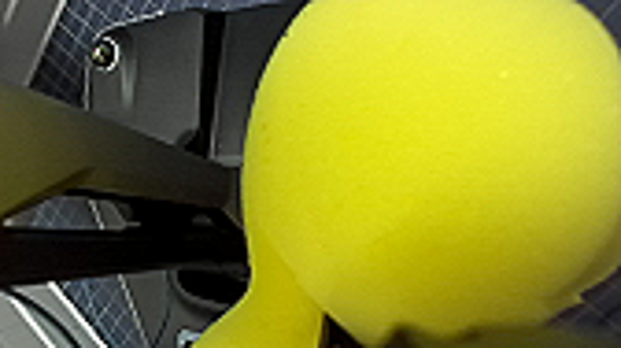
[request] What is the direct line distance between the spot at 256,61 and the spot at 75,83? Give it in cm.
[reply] I'd say 74.3 centimeters.
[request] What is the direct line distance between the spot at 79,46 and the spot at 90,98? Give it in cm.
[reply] I'd say 54.5 centimeters.
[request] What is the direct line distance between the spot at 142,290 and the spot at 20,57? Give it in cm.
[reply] I'd say 89.5 centimeters.
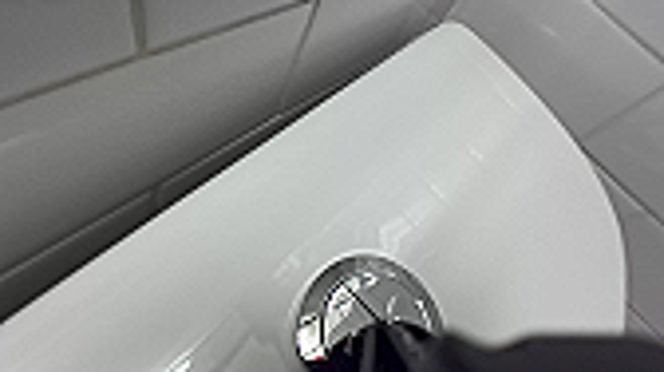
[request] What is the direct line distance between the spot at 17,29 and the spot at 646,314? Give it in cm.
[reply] I'd say 47.7 centimeters.
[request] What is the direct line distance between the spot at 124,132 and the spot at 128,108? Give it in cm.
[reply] I'd say 1.5 centimeters.
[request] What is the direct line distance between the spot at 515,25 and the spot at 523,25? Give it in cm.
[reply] I'd say 0.7 centimeters.
